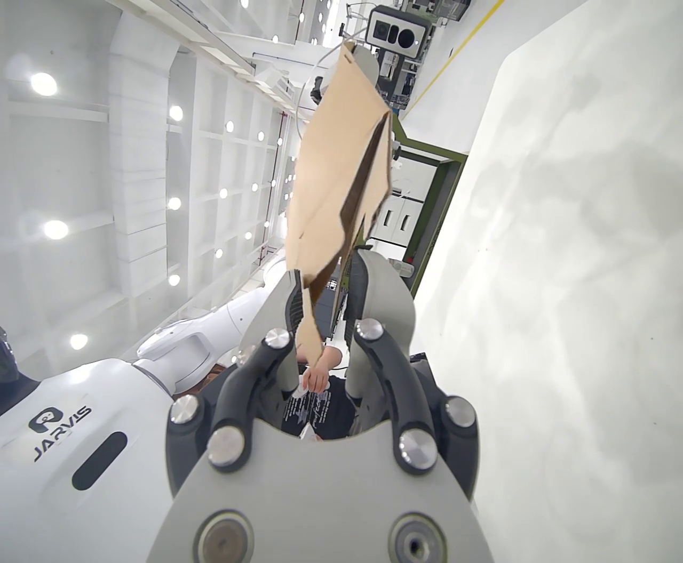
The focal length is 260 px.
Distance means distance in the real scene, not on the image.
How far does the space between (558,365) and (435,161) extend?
1.28m

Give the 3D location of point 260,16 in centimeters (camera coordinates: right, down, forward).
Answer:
(-134.8, -533.2, 500.3)

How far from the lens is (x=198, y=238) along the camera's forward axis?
5.23 metres

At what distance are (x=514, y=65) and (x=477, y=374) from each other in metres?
0.53

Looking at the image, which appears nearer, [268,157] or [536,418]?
[536,418]

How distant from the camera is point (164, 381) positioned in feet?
1.46

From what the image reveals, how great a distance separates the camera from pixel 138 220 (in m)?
3.97

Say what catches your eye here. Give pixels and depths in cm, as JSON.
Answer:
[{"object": "carton", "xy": [336, 160], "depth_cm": 13.6}, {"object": "white table", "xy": [560, 240], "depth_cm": 25.7}]

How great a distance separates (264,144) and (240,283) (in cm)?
364.6

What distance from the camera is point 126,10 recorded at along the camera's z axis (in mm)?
3059

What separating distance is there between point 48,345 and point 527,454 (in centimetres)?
493.1

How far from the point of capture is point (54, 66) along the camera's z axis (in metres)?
2.69

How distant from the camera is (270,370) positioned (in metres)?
0.08

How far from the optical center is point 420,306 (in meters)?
0.66

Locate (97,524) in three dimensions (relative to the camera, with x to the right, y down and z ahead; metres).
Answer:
(-0.241, 0.268, 0.243)

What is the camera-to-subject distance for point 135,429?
321 millimetres

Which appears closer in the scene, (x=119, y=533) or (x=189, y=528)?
(x=189, y=528)

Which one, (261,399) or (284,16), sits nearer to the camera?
(261,399)
